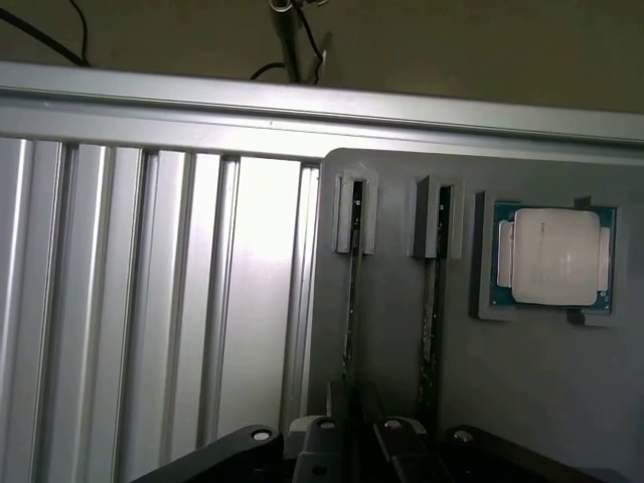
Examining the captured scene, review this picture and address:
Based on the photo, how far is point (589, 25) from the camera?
103.5 cm

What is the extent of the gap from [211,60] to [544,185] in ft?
3.428

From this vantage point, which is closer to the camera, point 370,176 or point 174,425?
point 370,176

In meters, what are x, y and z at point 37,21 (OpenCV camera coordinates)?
(-0.750, -0.595, 1.038)

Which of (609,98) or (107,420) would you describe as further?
(609,98)

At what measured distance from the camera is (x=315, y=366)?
0.182m

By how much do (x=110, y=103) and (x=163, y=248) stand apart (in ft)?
0.258

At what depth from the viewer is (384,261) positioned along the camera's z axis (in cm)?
18.3

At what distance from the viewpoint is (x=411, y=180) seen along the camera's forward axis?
0.184 metres

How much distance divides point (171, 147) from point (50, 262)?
8.3cm

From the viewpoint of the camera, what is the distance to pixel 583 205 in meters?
0.177

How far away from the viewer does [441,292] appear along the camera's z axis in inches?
6.55

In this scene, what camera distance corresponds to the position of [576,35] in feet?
3.392

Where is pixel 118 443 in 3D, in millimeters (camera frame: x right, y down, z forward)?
(-99, 97, 192)

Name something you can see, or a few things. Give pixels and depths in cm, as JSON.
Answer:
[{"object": "processor chip", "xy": [553, 257], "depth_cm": 17.0}, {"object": "grey holder plate", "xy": [392, 352], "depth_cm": 18.2}, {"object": "ribbed aluminium table", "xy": [152, 303], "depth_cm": 19.5}]

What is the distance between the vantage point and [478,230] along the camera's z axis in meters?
0.178

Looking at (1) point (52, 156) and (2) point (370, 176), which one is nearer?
(2) point (370, 176)

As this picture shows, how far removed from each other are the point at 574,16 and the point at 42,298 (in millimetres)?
1327
